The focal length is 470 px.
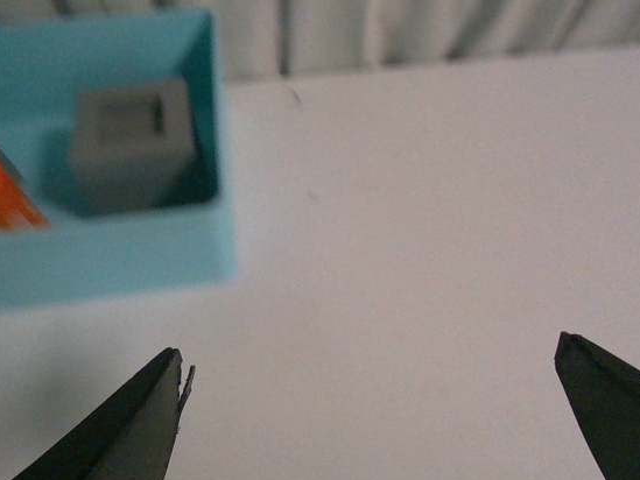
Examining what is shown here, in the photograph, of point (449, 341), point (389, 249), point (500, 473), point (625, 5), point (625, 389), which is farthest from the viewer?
point (625, 5)

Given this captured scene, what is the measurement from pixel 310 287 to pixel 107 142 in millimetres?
201

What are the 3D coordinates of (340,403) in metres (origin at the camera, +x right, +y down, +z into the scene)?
(0.015, 0.119, 0.333)

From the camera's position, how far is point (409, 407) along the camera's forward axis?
1.091 feet

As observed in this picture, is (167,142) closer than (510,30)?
Yes

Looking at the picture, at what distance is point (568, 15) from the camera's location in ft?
1.68

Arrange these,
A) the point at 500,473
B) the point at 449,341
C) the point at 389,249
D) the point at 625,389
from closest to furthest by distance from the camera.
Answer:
the point at 625,389, the point at 500,473, the point at 449,341, the point at 389,249

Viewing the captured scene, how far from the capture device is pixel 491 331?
1.206 ft

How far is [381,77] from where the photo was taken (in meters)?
0.54

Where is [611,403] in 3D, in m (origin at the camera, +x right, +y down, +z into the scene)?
(0.053, 0.030, 0.083)

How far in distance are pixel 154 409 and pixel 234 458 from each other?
0.26 metres

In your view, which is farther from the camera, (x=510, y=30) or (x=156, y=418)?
(x=510, y=30)

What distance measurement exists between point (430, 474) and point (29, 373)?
0.972 ft

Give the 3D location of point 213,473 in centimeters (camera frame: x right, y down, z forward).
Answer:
(-7.1, 15.6, 30.5)

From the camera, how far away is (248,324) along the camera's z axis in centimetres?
36.7

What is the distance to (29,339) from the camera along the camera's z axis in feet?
1.15

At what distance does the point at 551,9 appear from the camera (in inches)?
19.77

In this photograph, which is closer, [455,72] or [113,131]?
[113,131]

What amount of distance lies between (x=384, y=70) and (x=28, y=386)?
0.47 metres

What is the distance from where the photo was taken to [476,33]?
526 millimetres

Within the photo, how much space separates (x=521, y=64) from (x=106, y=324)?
1.714 feet

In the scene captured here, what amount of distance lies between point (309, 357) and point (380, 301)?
0.08 meters

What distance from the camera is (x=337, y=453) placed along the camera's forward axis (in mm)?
314
